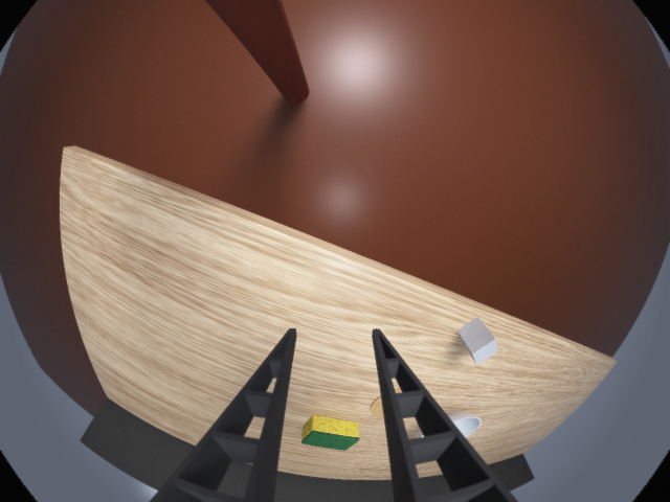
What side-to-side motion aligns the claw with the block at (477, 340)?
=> From here, 18.0 centimeters right.
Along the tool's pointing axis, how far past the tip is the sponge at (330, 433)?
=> 11.0 centimeters or so.
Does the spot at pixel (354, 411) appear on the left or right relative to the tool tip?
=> Confirmed: right.
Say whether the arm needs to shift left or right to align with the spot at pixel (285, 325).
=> That's left.
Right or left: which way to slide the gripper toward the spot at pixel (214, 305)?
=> Should be left.
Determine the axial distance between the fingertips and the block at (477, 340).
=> 10.8 centimeters forward.
